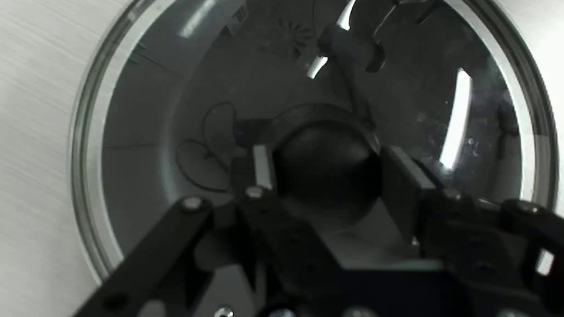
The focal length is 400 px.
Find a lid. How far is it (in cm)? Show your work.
Location: (295, 20)
Opposite edges: (75, 120), (526, 49)
Span in pixels = sqrt((526 - 75)^2 + (120 - 49)^2) = 457 px
True span: about 23.1 cm
Depth = focal length * true span / span in pixels = 400 * 23.1 / 457 = 20.2 cm
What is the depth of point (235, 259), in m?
0.123
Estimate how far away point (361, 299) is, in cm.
8.0
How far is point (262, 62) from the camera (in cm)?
21.4
